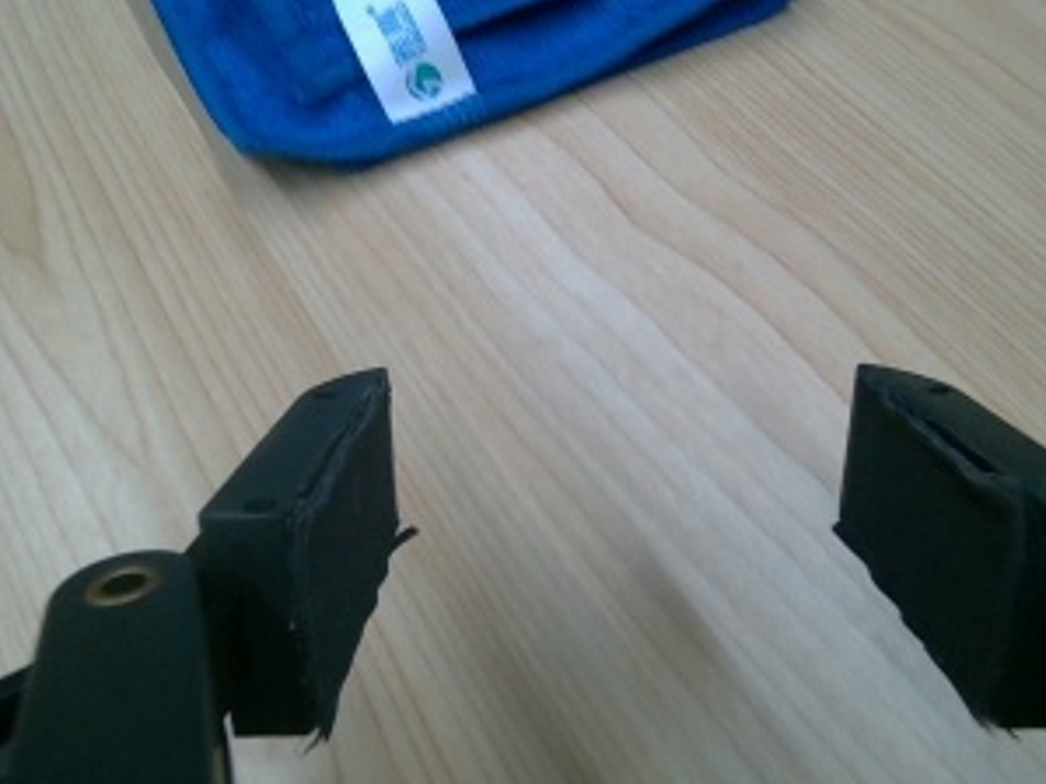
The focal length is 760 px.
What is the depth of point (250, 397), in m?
0.14
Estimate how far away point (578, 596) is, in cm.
13.0
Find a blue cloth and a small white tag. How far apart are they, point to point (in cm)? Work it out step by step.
Blue cloth: at (568, 12), depth ≈ 18.8 cm
Small white tag: at (393, 22), depth ≈ 16.9 cm
Gap across the image ≈ 4.1 cm
Depth gap = 18.8 − 16.9 = 1.9 cm
Total distance = √(gap across the image² + depth gap²) = √(4.1² + 1.9²) = 4.5 cm
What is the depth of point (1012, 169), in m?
0.19
